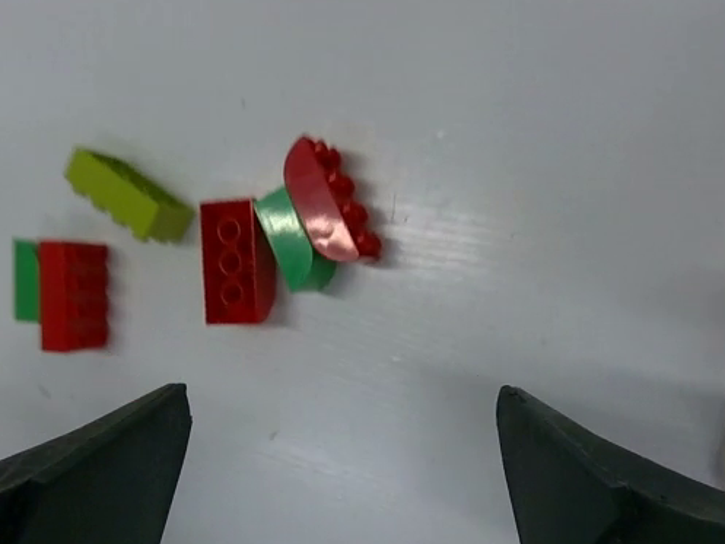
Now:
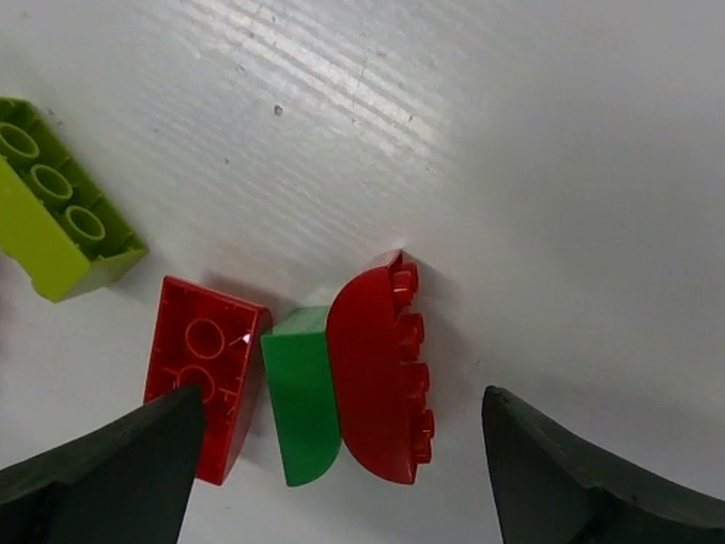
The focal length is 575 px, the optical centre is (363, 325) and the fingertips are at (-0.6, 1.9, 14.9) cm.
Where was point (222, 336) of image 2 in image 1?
[237, 224]
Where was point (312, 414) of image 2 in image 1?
[291, 236]
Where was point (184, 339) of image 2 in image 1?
[218, 235]
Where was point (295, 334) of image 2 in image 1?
[270, 192]
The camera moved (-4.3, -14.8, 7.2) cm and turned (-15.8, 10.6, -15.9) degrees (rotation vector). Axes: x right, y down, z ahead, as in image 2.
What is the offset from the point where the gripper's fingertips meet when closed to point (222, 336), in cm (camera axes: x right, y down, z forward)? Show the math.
In image 1: (237, 224)
Lens distortion: small
Corrected for the turn = (237, 224) rotated by (15.8, -10.6, 15.9) degrees = (163, -17)
Disparity in y = -17 - 336 = -353 px
Pixels from centre = -17 - 325 = -342 px
Depth = (focal length · move down - pixels from centre · move ahead) / disparity = (575 · (-14.8) - (-342) · 7.2) / (-353) = (-8510 - (-2462.4)) / (-353) = -6047.6 / (-353) = 17.1 cm
Right of the camera = (x - centre x) · depth / focal length = (222 - 363) · 17.1 / 575 = -4.2 cm
Down from the camera = (y - centre y) · depth / focal length = (336 - 325) · 17.1 / 575 = 0.3 cm
From the fingertips = (right, down, depth) - fingertips = (-4.2, 0.3, 17.1) - (-0.6, 1.9, 14.9) = (-3.6, -1.6, 2.2) cm
Between the fingers? no
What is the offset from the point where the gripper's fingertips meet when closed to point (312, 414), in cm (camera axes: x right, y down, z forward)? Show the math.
In image 1: (291, 236)
Lens distortion: small
Corrected for the turn = (291, 236) rotated by (15.8, -10.6, 15.9) degrees = (223, 21)
Disparity in y = 21 - 414 = -393 px
Pixels from centre = 21 - 325 = -304 px
Depth = (focal length · move down - pixels from centre · move ahead) / disparity = (575 · (-14.8) - (-304) · 7.2) / (-393) = (-8510 - (-2188.8)) / (-393) = -6321.2 / (-393) = 16.1 cm
Right of the camera = (x - centre x) · depth / focal length = (312 - 363) · 16.1 / 575 = -1.4 cm
Down from the camera = (y - centre y) · depth / focal length = (414 - 325) · 16.1 / 575 = 2.5 cm
From the fingertips = (right, down, depth) - fingertips = (-1.4, 2.5, 16.1) - (-0.6, 1.9, 14.9) = (-0.8, 0.6, 1.2) cm
Between the fingers? maybe
